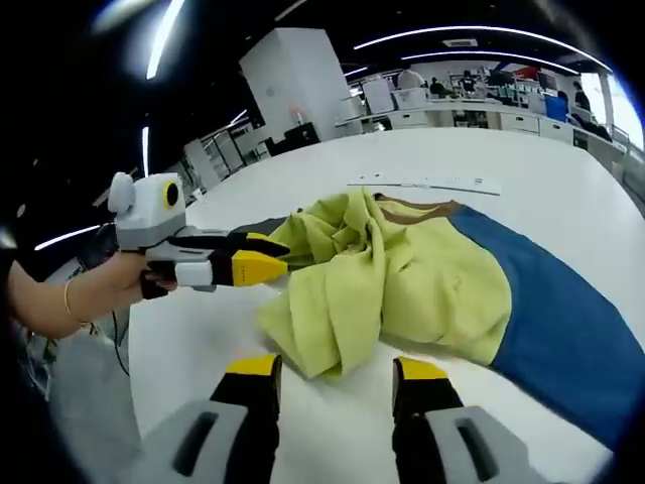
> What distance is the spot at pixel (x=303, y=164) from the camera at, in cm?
69.5 cm
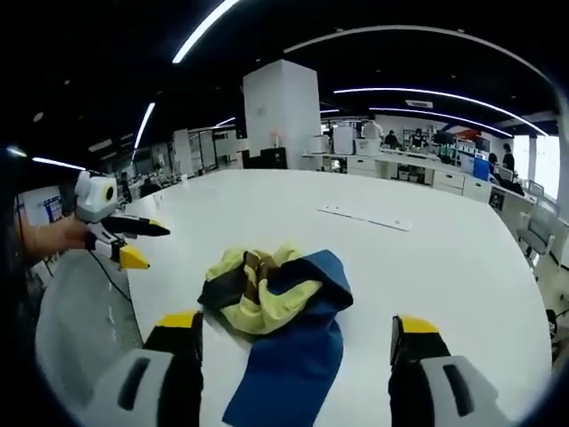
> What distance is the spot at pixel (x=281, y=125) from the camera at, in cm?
265.1 cm
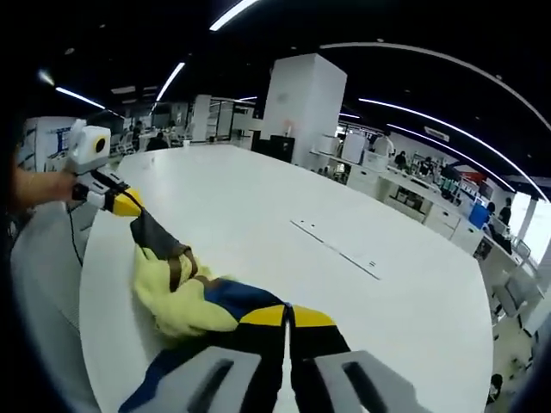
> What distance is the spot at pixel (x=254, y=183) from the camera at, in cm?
74.7 cm
